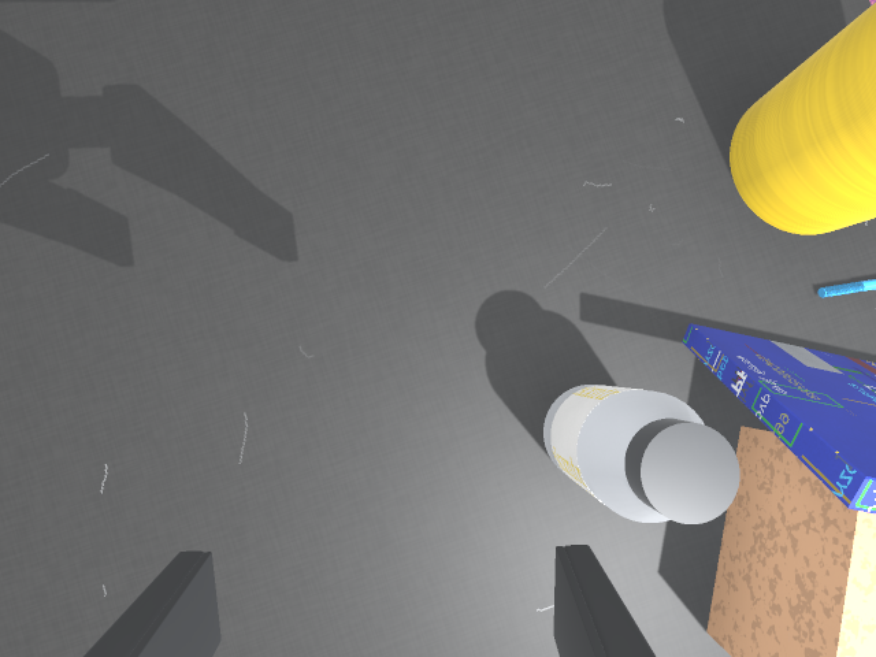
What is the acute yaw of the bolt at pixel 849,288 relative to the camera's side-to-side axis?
9°
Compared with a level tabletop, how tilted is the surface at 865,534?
0°
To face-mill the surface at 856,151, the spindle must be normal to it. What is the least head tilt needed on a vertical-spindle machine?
89°
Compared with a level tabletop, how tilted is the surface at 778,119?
89°
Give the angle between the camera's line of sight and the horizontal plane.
86°
